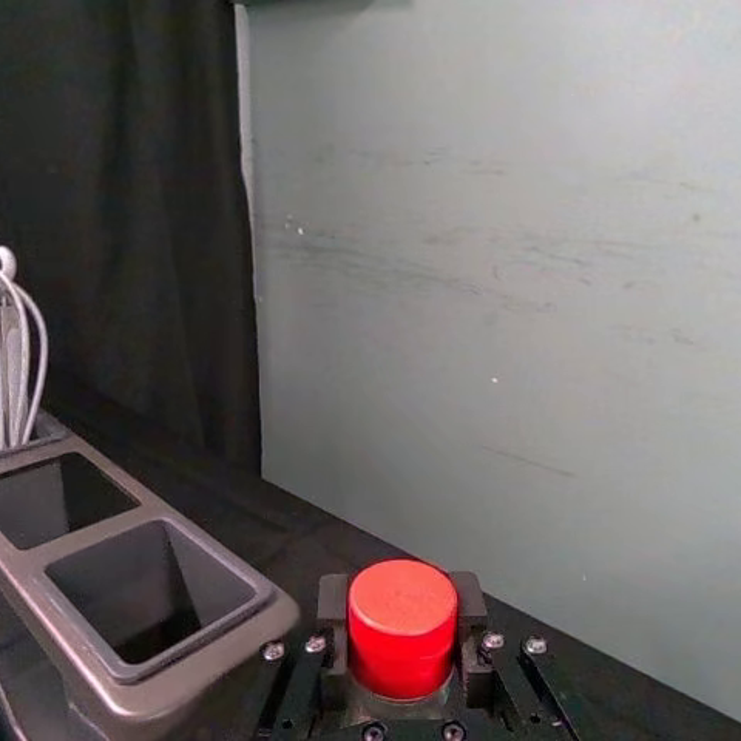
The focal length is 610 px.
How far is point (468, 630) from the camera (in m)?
0.14
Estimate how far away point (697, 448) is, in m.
0.60
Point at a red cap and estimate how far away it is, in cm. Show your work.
Location: (402, 604)
Edge pixels: (348, 629), (457, 629)
Size in the image = 457 - 348 = 109 px
Physical size: about 2.4 cm
Depth = focal length * physical size / size in the image = 610 * 2.4 / 109 = 13.4 cm
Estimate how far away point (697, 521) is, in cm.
62.2
